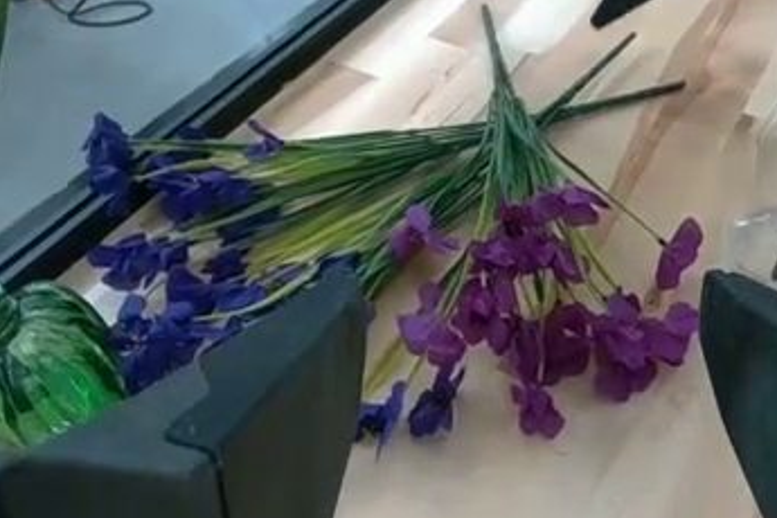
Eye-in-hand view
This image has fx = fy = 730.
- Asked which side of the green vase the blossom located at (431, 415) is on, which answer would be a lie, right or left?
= left
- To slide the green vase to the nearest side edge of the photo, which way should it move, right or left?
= left
